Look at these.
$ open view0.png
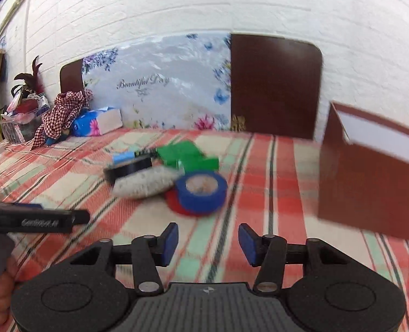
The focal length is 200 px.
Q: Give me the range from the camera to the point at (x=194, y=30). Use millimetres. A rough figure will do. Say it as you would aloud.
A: Four hundred thirteen millimetres
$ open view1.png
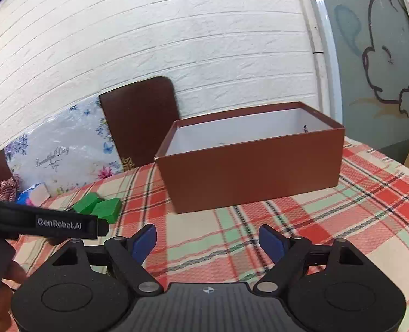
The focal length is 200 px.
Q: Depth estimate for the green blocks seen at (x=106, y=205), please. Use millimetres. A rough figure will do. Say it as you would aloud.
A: Three hundred sixty-three millimetres
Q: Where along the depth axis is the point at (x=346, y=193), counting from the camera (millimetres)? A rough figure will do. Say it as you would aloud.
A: Two hundred fifty-seven millimetres
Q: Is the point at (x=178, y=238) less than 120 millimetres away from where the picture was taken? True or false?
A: False
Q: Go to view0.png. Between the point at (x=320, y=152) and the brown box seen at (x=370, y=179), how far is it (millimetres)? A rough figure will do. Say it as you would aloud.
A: One hundred eighty-eight millimetres
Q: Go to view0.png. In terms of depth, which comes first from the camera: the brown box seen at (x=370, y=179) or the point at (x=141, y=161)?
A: The brown box seen at (x=370, y=179)
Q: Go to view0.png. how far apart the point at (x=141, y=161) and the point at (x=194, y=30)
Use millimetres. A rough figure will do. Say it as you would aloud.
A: Three hundred sixty-two millimetres
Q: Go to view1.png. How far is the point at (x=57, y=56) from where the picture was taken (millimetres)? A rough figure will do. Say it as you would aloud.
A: Four hundred thirty-three millimetres
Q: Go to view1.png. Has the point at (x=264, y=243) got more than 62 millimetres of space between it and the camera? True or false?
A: True
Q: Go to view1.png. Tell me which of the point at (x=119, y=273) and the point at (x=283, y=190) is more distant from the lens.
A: The point at (x=283, y=190)
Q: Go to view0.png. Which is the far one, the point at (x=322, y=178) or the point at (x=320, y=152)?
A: The point at (x=320, y=152)
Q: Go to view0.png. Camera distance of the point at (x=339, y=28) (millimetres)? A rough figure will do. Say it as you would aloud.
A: Three hundred eight millimetres
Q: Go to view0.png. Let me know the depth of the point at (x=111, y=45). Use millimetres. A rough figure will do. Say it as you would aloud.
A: Four hundred seventy-nine millimetres
